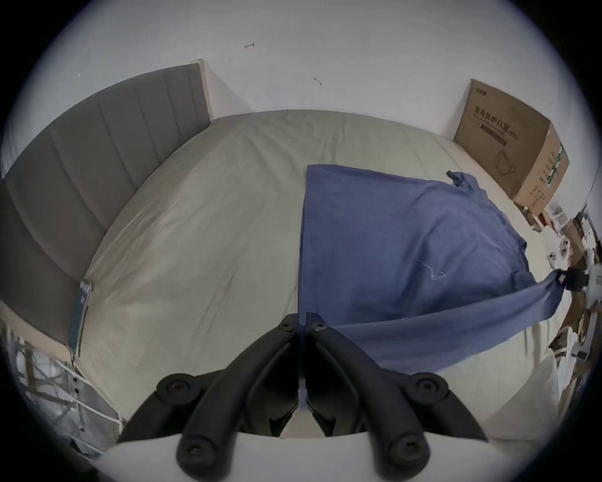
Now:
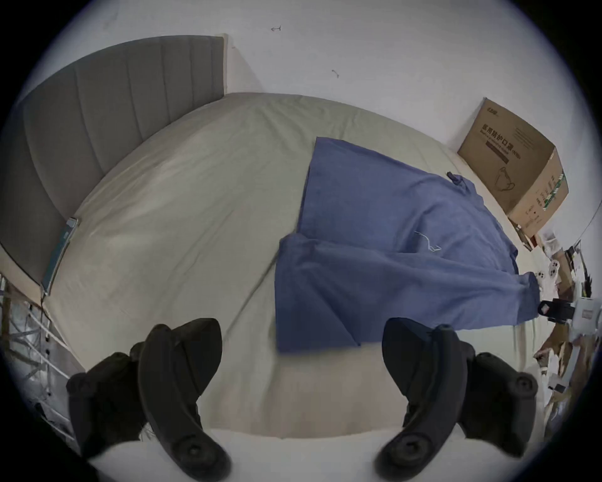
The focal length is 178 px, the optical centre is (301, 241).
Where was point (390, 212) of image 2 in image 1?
[391, 243]
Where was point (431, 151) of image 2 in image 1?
[427, 149]
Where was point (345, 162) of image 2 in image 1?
[340, 191]
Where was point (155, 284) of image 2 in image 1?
[179, 351]
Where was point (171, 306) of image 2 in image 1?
[197, 369]
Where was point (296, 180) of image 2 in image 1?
[292, 225]
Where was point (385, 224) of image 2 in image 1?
[386, 260]
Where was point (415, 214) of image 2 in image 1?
[417, 238]
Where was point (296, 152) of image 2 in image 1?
[289, 187]
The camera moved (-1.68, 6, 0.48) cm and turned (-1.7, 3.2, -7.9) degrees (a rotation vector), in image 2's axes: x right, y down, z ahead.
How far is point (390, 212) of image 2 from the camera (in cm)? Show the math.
Match in image 1: (391, 243)
Lens distortion: too large to triangulate
Estimated depth ≈ 25.8 cm
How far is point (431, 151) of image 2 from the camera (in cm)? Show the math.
Match in image 1: (427, 149)
Lens distortion: too large to triangulate
Estimated depth ≈ 55.4 cm
